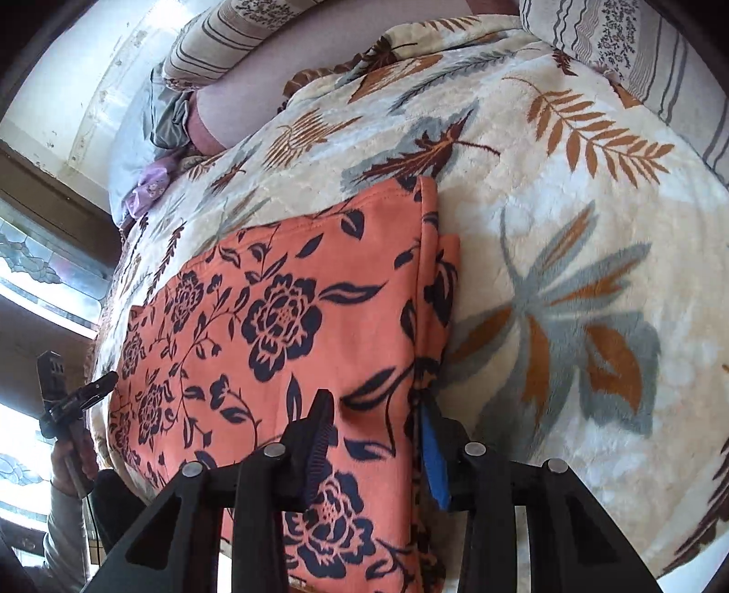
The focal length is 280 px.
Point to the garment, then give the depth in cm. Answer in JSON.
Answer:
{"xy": [283, 329], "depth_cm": 17.2}

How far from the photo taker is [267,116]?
1.638 ft

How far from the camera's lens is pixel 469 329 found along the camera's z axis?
14.1 cm

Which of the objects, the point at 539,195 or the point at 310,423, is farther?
the point at 539,195

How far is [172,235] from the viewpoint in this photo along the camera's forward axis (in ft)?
1.497

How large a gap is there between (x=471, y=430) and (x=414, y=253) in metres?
0.094

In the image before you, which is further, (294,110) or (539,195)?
(294,110)

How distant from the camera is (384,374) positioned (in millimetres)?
120

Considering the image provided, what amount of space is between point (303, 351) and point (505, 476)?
0.122 meters

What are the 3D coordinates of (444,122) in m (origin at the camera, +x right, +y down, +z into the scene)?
(0.075, -0.168, 0.225)

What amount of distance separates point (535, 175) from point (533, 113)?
84 millimetres

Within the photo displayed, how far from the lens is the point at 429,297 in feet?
0.441

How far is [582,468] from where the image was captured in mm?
81

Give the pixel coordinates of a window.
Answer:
(35, 273)

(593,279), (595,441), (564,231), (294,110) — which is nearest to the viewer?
(595,441)

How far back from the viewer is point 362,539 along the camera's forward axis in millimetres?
88

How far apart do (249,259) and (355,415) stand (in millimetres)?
166

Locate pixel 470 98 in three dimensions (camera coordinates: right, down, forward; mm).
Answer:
(104, -202, 218)

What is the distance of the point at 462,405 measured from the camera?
125 mm

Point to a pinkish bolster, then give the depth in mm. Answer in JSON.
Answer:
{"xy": [255, 94], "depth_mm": 456}
